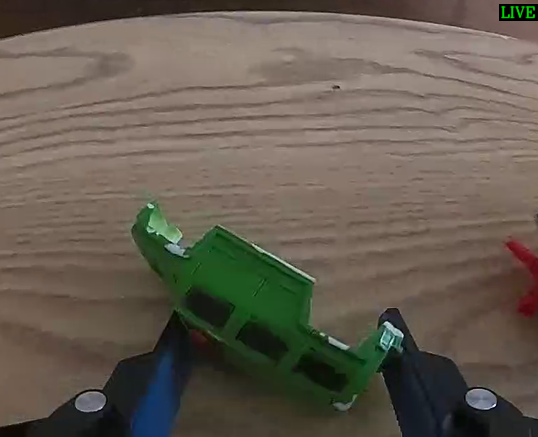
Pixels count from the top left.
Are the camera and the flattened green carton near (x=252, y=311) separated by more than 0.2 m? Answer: No
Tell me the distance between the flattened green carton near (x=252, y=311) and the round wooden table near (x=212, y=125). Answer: 0.102 m
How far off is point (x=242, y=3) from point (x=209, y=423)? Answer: 1.091 m
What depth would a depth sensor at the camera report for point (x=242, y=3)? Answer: 1.009 m
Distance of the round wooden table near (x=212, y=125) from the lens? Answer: 0.176 m
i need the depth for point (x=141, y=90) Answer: 0.185 m
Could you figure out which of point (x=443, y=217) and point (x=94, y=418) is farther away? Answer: Point (x=443, y=217)
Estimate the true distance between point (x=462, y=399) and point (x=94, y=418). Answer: 0.073 m
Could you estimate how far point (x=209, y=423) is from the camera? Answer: 0.114 m
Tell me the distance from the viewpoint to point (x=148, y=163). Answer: 0.163 m
